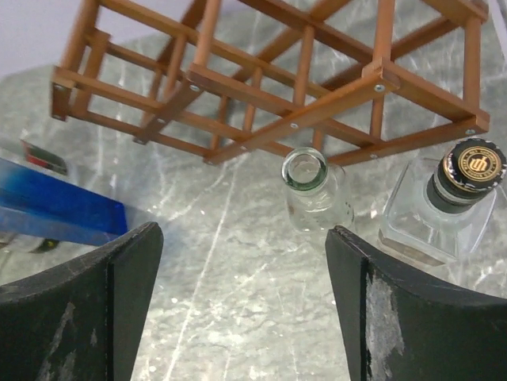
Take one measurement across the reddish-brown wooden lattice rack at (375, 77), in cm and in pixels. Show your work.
Physical size ≈ 40.3 cm
Opposite edges: (51, 82), (479, 82)
Size in pixels = 479 - 51 = 428 px
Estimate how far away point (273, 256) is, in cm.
46.6
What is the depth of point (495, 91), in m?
0.44
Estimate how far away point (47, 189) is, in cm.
41.1
